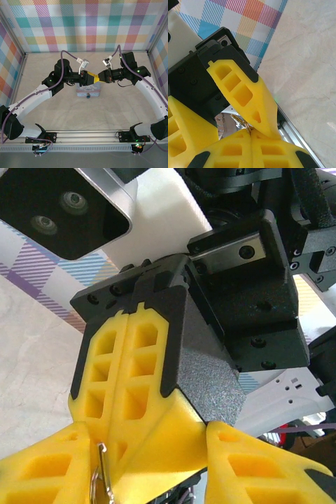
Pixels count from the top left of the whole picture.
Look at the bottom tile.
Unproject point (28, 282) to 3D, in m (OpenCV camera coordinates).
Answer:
(-0.352, -0.136, 0.669)

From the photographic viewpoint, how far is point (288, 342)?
0.119 m

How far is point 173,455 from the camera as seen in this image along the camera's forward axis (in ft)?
0.269

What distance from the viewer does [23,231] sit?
0.337ft

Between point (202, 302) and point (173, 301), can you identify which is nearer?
point (173, 301)

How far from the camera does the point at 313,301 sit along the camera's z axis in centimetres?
65.2

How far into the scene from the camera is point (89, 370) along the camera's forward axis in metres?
0.103

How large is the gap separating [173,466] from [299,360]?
75 millimetres

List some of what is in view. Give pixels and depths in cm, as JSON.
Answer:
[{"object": "key", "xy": [104, 475], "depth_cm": 7.8}]

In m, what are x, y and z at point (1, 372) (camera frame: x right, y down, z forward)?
(-0.281, 0.061, 0.442)

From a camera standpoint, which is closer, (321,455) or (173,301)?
(173,301)

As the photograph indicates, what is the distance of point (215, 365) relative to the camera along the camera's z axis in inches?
4.03

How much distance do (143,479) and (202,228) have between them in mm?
97

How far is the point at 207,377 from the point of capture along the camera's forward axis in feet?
0.312

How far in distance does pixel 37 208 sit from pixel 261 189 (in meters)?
0.140

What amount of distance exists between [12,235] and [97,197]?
0.653m

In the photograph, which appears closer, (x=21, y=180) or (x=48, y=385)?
(x=21, y=180)

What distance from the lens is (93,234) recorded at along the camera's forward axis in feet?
0.345
